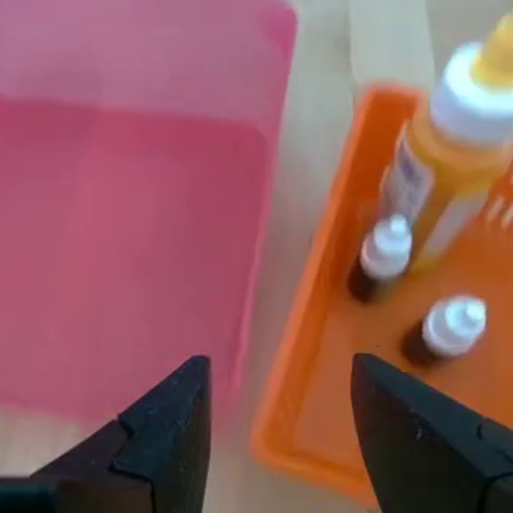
To point straight at the yellow mustard bottle at pixel column 461, row 130, the robot's hand shifts in its camera picture up.
To grasp the yellow mustard bottle at pixel column 461, row 130, the jaws have to slide right.
The yellow mustard bottle at pixel column 461, row 130 lies ahead of the gripper tips, along the gripper axis, by 2 inches.
